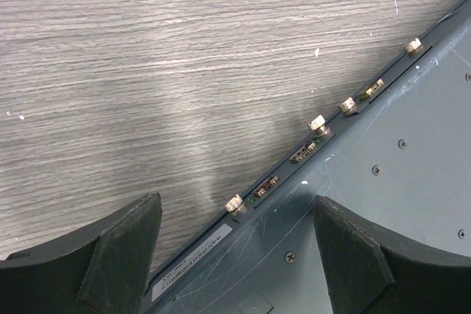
**Question:** What is the lateral distance, with direction, from the gripper tips to the port at <266, 185> in mm?
**Answer:** right by 16 millimeters

**Question:** How far is the port at <266, 185> in front of your fingers, counting only the direction they point in mm?
**Answer:** 15 millimeters

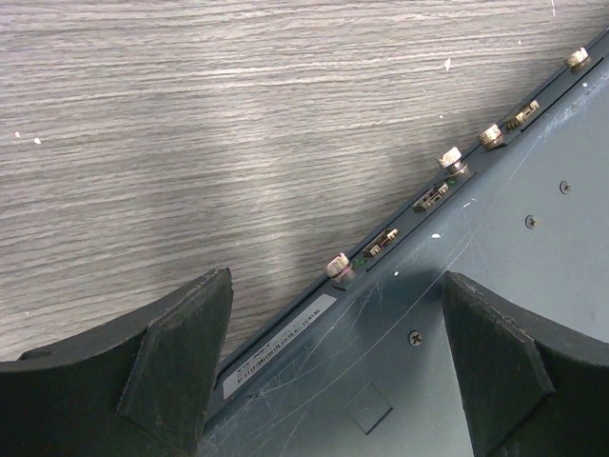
**Question:** What is the lateral distance, with direction, from the gripper tips to the port at <383, 240> in mm?
**Answer:** right by 19 millimeters

**Question:** How far is the port at <383, 240> in front of your fingers, counting only the direction they point in mm?
**Answer:** 21 millimeters

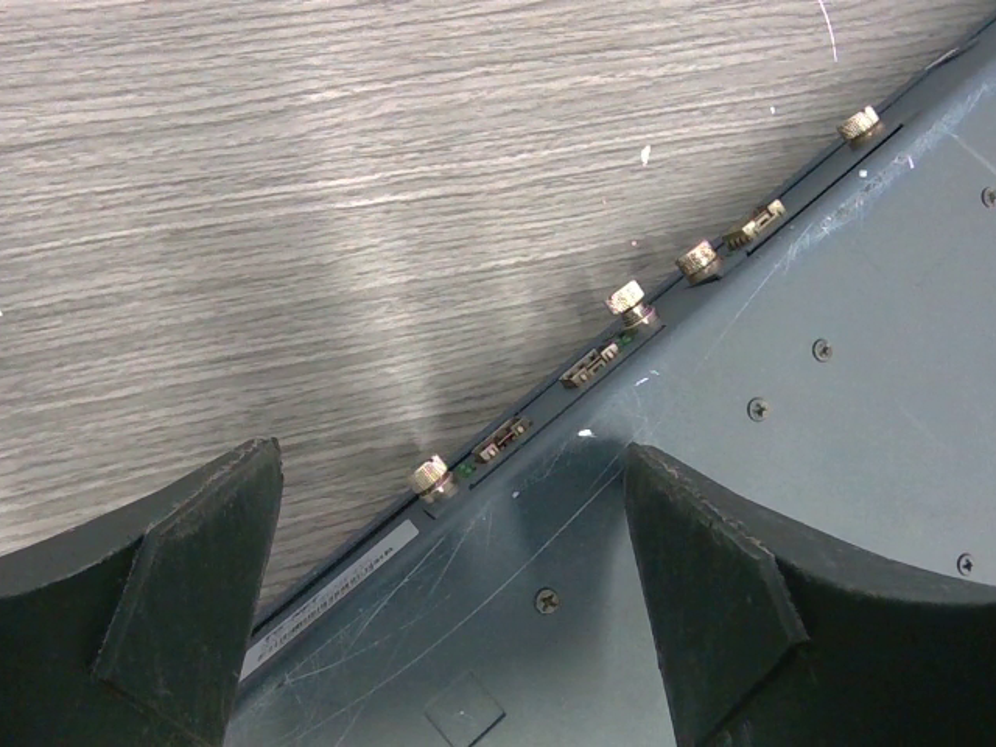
**Question:** What is the lateral distance, with direction, from the gripper tips to the port at <509, 431> in mm?
**Answer:** right by 14 millimeters

**Question:** How far is the port at <509, 431> in front of your fingers, counting only the direction they point in mm?
**Answer:** 17 millimeters

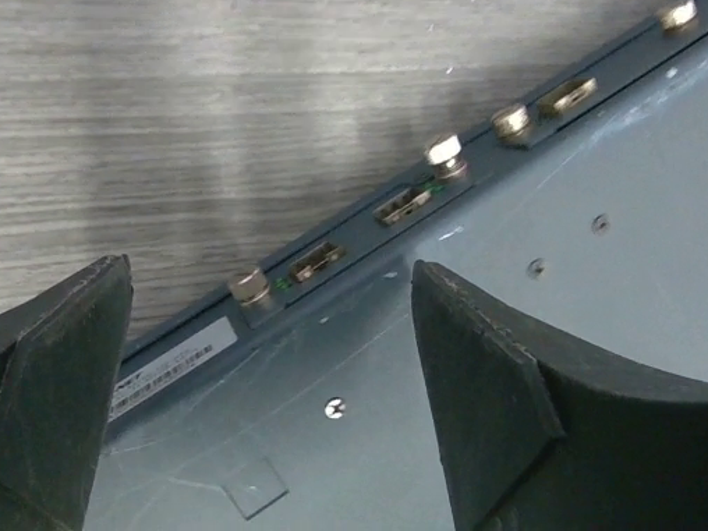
**Question:** What is the lateral distance, with direction, from the gripper tips to the port at <326, 252> in mm?
**Answer:** right by 16 millimeters

**Question:** How far is the port at <326, 252> in front of your fingers, counting only the direction they point in mm?
**Answer:** 16 millimeters

